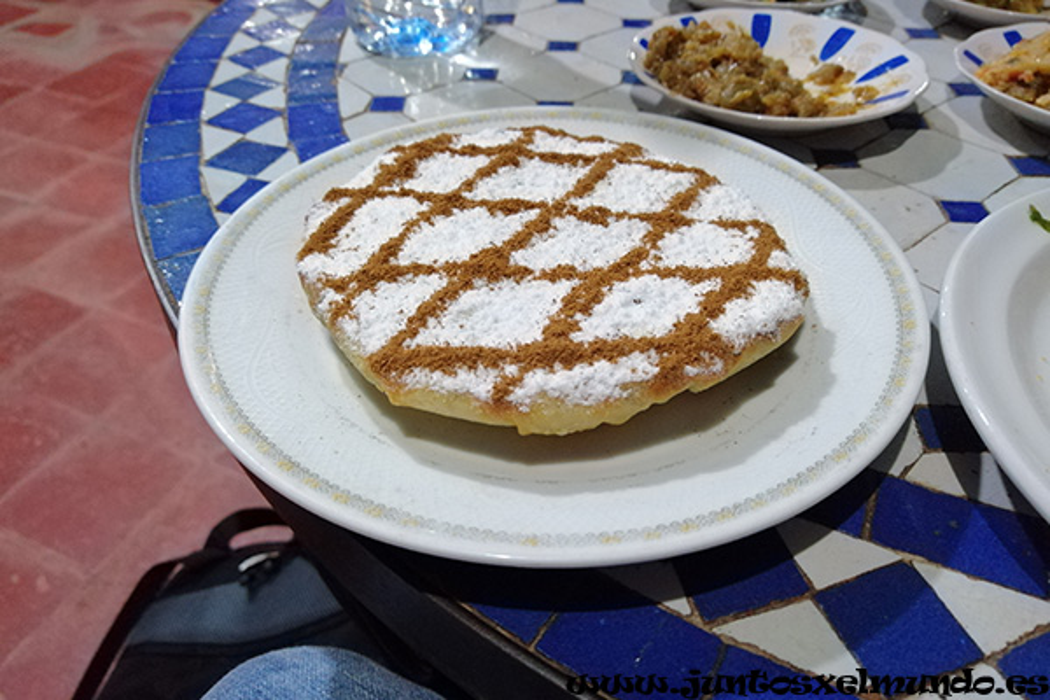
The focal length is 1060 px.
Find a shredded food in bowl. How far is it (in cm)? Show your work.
Location: (746, 74)
Edges: (648, 49), (872, 98)
Size in pixels = sqrt((872 - 648)**2 + (98 - 49)**2) = 229 px
Physical size ~ 11.8 cm
Distance = focal length * physical size / size in pixels = 1060 * 11.8 / 229 = 54.6 cm
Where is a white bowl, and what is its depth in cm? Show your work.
Location: (800, 62)
Edges: (632, 51), (926, 76)
Size in pixels = sqrt((926 - 632)**2 + (76 - 51)**2) = 295 px
Physical size ~ 16.4 cm
Distance = focal length * physical size / size in pixels = 1060 * 16.4 / 295 = 58.9 cm
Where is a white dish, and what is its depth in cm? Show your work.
Location: (588, 471)
Edges: (195, 392), (919, 377)
Size in pixels = sqrt((919 - 195)**2 + (392 - 377)**2) = 724 px
Physical size ~ 24.9 cm
Distance = focal length * physical size / size in pixels = 1060 * 24.9 / 724 = 36.5 cm
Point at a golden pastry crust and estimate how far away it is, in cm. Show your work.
Location: (546, 279)
Edges: (298, 268), (805, 293)
Size in pixels = sqrt((805 - 298)**2 + (293 - 268)**2) = 508 px
Physical size ~ 18.8 cm
Distance = focal length * physical size / size in pixels = 1060 * 18.8 / 508 = 39.2 cm
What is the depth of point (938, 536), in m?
0.356
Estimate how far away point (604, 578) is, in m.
0.345
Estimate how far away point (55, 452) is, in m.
0.777
